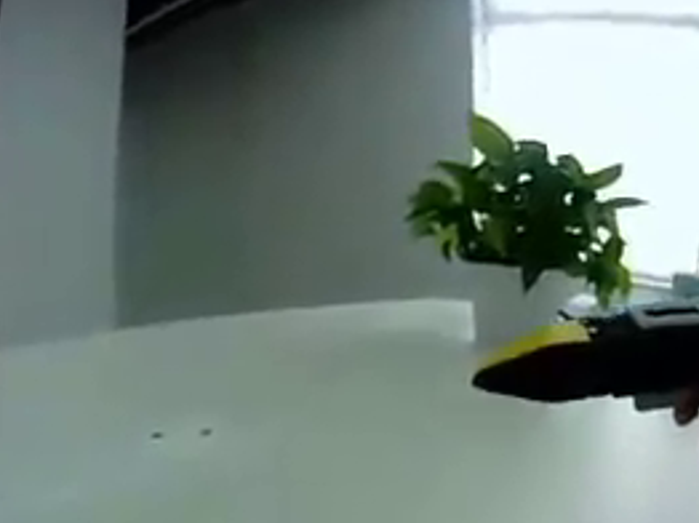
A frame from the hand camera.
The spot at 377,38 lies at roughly 9ft from the camera.
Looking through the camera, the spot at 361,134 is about 9ft away.
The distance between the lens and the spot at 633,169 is 7ft.
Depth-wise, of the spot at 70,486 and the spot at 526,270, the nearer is the spot at 70,486.
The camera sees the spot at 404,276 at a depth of 8ft.
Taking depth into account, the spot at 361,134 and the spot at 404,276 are 2ft apart.
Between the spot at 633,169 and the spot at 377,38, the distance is 4ft.
